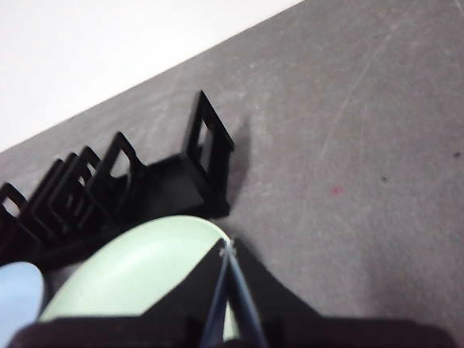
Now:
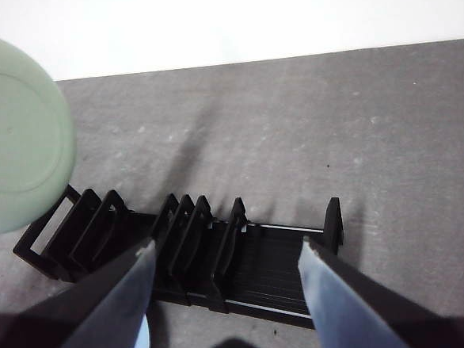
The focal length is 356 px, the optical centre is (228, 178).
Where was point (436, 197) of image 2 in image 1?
[307, 85]
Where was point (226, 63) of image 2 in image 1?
[132, 86]
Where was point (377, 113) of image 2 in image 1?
[254, 61]
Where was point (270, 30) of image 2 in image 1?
[157, 42]
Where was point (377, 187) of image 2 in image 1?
[258, 101]
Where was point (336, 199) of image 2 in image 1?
[201, 93]
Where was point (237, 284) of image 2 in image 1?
[137, 218]
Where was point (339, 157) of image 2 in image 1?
[226, 98]
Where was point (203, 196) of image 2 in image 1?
[88, 148]
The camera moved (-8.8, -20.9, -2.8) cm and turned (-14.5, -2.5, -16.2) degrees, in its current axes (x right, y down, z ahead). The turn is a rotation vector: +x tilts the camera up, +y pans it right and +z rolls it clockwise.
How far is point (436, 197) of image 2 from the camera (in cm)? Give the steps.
Match in image 1: (307, 85)
Lens distortion: small
With the camera's turn undone = (307, 85) rotated by (14.5, 2.5, 16.2) degrees = (371, 11)
Disparity in y = 11 - 197 = -186 px
Pixels from centre = 11 - 178 = -167 px
Depth = (focal length * move down - pixels from centre * move ahead) / disparity = (356 * (-20.9) - (-167) * (-2.8)) / (-186) = (-7440.4 - 467.6) / (-186) = -7908 / (-186) = 42.5 cm
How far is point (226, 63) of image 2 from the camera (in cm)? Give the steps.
Match in image 1: (132, 86)
Lens distortion: small
With the camera's turn undone = (132, 86) rotated by (14.5, 2.5, 16.2) degrees = (184, -41)
Disparity in y = -41 - 63 = -104 px
Pixels from centre = -41 - 178 = -219 px
Depth = (focal length * move down - pixels from centre * move ahead) / disparity = (356 * (-20.9) - (-219) * (-2.8)) / (-104) = (-7440.4 - 613.2) / (-104) = -8053.6 / (-104) = 77.4 cm
